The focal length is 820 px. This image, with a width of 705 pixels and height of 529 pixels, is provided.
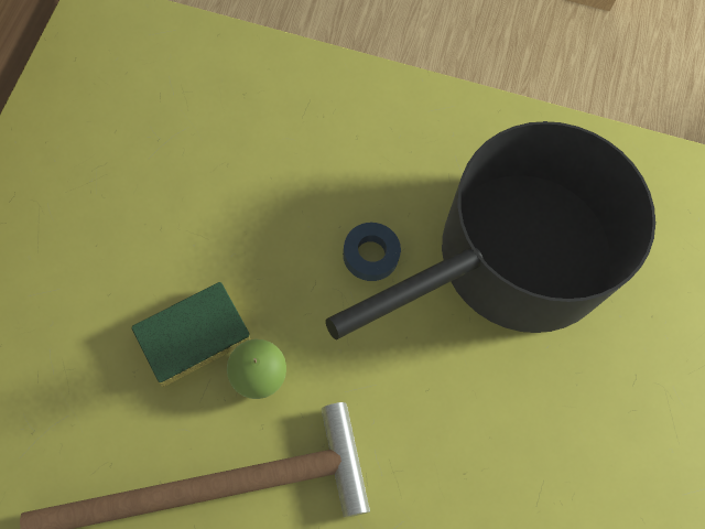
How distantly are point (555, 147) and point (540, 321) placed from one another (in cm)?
19.5

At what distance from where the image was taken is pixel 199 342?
0.855 m

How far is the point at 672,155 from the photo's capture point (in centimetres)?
100.3

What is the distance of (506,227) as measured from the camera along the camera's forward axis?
0.950m

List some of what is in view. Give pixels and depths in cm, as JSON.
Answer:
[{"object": "sponge", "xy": [191, 334], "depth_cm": 85.8}, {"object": "hammer", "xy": [225, 484], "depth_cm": 80.5}, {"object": "pot", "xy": [533, 231], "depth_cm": 95.0}]

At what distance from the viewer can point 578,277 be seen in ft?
3.062

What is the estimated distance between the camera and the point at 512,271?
3.053 feet

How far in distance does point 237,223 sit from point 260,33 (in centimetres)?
26.1

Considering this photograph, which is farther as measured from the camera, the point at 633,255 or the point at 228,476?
the point at 633,255

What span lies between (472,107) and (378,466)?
447 millimetres

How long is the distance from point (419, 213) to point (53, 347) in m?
0.431

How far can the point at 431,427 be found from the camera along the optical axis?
0.865m

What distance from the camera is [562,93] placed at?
6.156ft

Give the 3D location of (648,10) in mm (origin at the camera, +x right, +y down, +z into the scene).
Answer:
(698, -600, 1976)

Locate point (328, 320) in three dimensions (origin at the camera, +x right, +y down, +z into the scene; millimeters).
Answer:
(-22, 51, 753)

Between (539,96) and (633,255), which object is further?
(539,96)

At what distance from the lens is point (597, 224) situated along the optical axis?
3.145ft

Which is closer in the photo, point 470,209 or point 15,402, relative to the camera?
point 15,402
